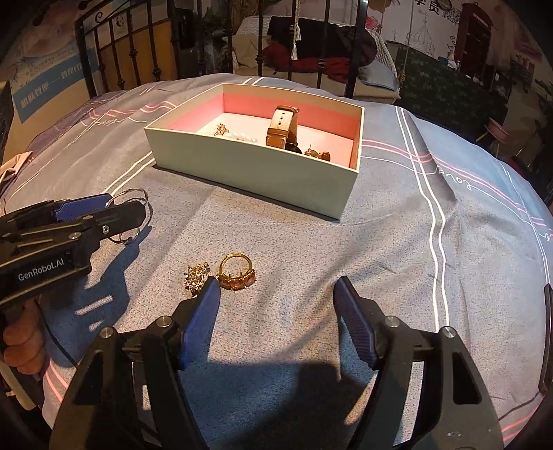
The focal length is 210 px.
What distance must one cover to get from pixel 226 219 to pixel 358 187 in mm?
124

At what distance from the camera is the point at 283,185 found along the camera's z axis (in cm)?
15.9

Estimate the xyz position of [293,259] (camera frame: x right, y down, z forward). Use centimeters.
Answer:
(1.2, 2.4, 13.7)

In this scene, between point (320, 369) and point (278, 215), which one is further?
point (278, 215)

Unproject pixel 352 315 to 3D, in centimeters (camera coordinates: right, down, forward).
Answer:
(3.3, 4.0, 8.1)

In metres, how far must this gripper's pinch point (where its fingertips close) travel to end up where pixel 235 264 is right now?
0.029

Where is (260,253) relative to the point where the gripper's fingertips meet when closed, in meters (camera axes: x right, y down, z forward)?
(-0.011, -0.017, 0.010)

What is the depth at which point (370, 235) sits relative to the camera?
0.149m

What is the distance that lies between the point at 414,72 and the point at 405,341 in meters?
2.466

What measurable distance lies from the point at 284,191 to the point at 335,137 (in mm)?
142

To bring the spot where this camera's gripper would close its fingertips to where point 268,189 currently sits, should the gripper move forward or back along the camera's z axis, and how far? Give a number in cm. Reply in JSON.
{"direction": "forward", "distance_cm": 3.9}

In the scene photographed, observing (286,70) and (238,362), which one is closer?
(238,362)

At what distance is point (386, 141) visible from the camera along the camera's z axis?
10.05 inches

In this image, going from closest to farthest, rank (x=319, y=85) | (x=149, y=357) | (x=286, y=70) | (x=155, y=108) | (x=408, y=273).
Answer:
(x=149, y=357)
(x=408, y=273)
(x=155, y=108)
(x=319, y=85)
(x=286, y=70)

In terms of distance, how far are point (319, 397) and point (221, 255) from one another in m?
0.105

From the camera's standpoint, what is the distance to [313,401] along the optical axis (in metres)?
0.077

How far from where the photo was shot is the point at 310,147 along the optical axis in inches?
9.13

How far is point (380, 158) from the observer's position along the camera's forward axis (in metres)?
0.225

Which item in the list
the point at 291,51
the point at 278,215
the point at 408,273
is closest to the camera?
the point at 408,273

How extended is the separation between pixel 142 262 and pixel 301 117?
9.74 inches

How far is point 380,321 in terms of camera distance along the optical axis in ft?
0.221

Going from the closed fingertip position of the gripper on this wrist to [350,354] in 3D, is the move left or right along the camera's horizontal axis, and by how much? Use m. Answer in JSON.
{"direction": "right", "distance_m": 0.039}

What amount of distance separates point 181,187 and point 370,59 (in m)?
1.571

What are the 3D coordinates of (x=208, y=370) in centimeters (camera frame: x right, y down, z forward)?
(-3.5, 7.7, 8.8)

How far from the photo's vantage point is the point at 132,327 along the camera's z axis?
0.095 m

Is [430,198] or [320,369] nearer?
[320,369]

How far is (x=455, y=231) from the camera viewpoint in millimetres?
150
